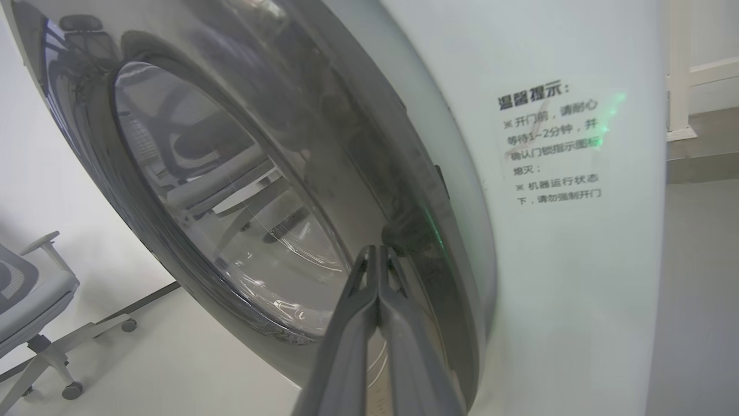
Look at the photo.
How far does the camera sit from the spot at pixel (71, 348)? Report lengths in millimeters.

Its depth is about 1360 millimeters.

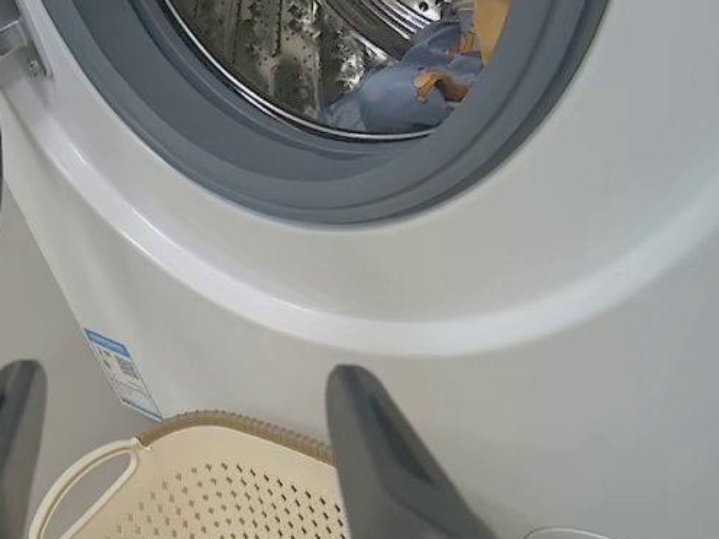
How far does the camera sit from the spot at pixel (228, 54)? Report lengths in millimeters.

Its depth is about 497 millimeters.

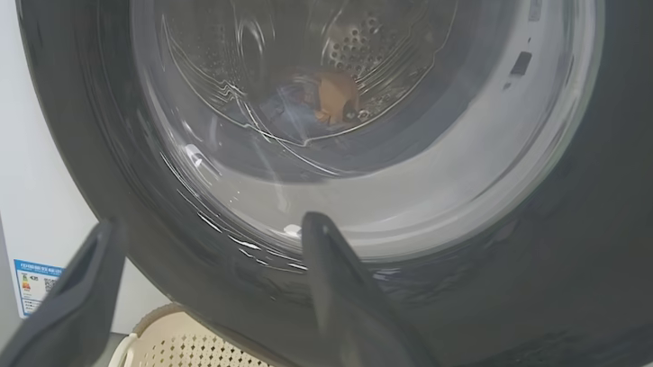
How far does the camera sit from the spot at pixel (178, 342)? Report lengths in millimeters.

Its depth is about 501 millimeters.

